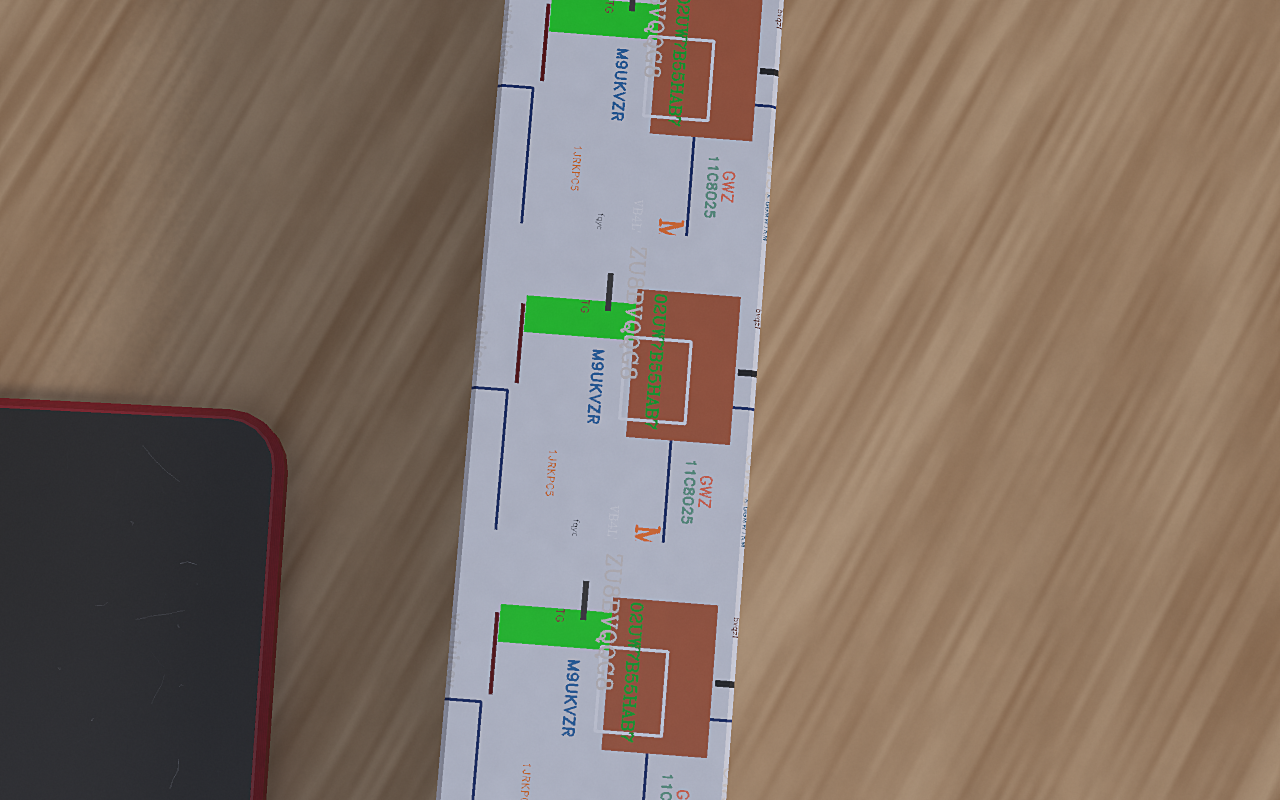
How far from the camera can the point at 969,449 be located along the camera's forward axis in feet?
1.562

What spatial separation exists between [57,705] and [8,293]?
0.077 meters

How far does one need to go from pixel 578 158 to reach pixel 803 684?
4.13 inches

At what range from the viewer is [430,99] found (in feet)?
1.586

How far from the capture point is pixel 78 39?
1.589 feet

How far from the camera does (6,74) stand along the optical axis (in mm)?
483

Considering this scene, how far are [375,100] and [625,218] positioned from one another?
7.0cm

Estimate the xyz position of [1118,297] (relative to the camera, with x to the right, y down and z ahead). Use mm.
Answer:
(88, -19, 480)

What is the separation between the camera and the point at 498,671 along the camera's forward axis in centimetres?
42.7

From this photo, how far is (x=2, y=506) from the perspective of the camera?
465mm

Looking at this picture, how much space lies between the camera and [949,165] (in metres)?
0.483

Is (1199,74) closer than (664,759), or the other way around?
(664,759)

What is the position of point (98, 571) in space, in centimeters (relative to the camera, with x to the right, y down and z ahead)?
(-9.6, 3.0, 46.3)

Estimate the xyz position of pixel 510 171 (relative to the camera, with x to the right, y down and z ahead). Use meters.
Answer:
(-0.022, -0.038, 0.438)

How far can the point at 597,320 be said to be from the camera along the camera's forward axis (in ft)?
1.426

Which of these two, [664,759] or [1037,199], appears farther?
[1037,199]

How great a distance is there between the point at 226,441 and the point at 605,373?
0.252ft

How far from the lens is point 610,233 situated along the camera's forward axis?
0.437m

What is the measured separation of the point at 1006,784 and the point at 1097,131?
0.121 meters

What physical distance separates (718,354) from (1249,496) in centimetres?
10.9

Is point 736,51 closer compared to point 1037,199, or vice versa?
point 736,51
